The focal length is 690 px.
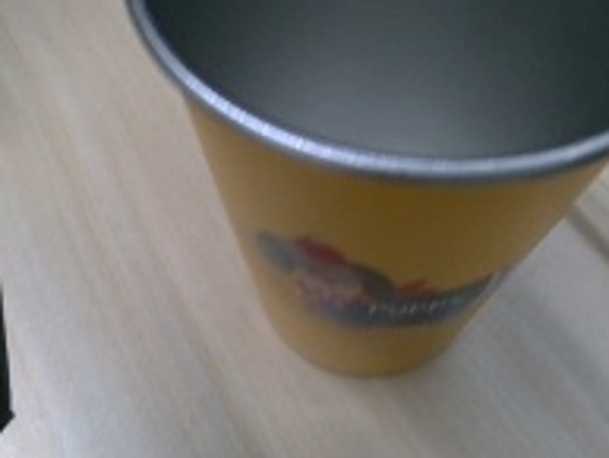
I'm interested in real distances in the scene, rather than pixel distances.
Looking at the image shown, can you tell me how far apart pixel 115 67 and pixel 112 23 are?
22 mm

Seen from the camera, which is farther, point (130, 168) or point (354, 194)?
point (130, 168)

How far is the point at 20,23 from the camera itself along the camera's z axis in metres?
0.246

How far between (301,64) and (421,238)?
0.068 metres

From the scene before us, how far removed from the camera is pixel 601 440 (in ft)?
0.572

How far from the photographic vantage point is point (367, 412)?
0.582 ft

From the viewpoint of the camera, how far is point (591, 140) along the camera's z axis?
0.080 meters

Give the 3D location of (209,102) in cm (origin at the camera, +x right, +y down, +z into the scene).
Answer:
(-1.1, -1.5, 8.2)

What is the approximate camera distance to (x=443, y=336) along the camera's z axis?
6.18 inches

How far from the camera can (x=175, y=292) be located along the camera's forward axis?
0.194 meters

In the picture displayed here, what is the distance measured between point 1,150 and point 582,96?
6.86 inches

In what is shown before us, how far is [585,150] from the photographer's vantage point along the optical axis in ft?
0.261

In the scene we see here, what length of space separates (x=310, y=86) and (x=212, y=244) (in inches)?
2.52

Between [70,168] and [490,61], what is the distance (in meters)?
0.132

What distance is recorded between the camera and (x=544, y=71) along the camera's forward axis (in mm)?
137

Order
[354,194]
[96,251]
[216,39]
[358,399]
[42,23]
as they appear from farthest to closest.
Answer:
[42,23] → [96,251] → [358,399] → [216,39] → [354,194]

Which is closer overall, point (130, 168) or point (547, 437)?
point (547, 437)

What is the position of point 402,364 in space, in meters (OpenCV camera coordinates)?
(0.024, 0.034, 0.172)

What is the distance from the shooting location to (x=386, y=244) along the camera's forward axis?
102 millimetres

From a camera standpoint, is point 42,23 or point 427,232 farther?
point 42,23

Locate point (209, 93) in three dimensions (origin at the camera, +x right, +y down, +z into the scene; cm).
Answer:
(-1.1, -1.6, 8.2)

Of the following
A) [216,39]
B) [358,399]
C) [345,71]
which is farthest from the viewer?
[358,399]

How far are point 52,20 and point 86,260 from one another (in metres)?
0.102
